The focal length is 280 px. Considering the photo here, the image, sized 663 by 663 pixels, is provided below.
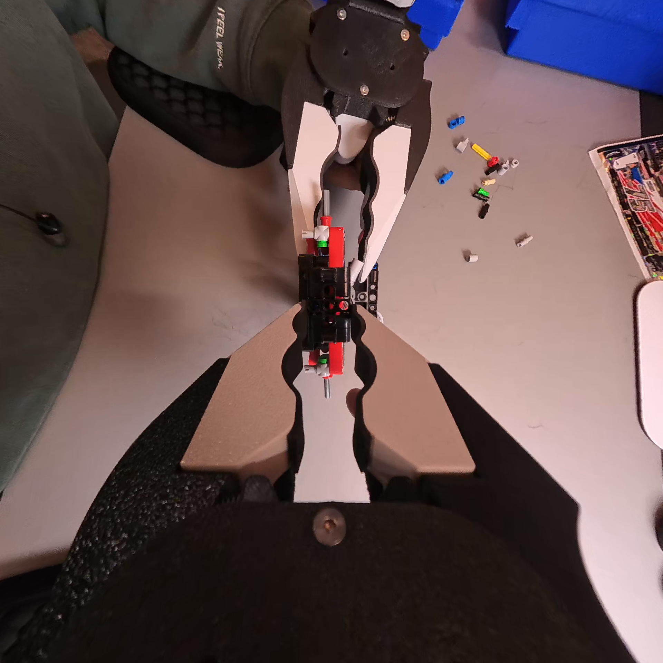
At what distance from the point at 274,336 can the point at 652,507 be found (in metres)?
0.378

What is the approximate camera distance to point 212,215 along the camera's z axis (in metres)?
0.268

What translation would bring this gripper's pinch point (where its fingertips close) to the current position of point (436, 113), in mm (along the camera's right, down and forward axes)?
(115, -224, 152)

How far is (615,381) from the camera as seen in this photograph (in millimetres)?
269

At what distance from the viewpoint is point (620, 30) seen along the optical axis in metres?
0.278

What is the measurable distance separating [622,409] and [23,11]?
56.9 centimetres

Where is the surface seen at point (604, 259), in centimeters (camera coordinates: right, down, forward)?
(28.4, -7.5, 29.0)

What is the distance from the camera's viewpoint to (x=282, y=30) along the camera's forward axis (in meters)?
0.217

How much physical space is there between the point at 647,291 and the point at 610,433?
151 millimetres

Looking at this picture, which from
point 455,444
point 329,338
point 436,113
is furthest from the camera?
point 436,113

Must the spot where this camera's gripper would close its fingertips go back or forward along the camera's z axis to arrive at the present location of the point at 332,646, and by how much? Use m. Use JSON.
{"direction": "back", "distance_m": 0.115}

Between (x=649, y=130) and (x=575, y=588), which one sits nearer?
(x=575, y=588)

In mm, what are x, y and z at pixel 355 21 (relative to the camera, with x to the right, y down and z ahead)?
(15, -186, 167)

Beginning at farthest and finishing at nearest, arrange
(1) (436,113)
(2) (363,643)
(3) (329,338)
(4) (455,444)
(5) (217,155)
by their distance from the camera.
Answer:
(1) (436,113) > (5) (217,155) > (3) (329,338) > (4) (455,444) > (2) (363,643)

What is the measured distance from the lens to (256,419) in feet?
0.243

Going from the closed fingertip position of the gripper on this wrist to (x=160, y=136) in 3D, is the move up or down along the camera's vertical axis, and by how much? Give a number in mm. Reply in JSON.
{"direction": "up", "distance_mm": 179}

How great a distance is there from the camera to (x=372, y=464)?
0.245 feet

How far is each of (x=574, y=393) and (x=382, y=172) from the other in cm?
26.9

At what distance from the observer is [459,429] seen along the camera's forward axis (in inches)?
2.81

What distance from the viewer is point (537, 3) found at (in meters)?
0.274

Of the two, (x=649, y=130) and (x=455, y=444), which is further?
(x=649, y=130)

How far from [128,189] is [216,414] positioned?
296mm

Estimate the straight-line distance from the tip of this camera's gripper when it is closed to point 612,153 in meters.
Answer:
0.391

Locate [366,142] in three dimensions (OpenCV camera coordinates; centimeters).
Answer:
(2.5, -13.8, 20.2)

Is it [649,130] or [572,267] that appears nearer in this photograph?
[572,267]

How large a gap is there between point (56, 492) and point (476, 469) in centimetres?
31.2

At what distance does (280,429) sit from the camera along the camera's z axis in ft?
0.234
